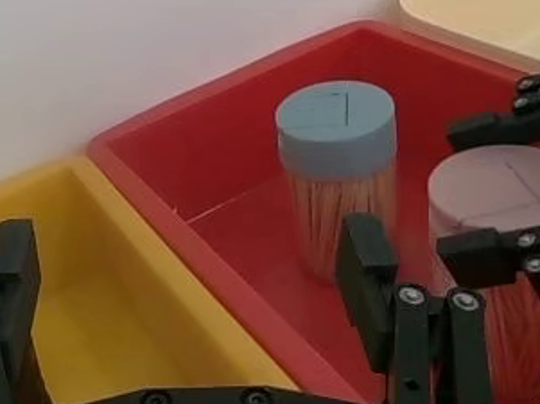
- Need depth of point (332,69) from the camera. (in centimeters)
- 40.6 cm
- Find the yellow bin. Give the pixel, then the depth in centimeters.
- (137,320), 34.1 cm
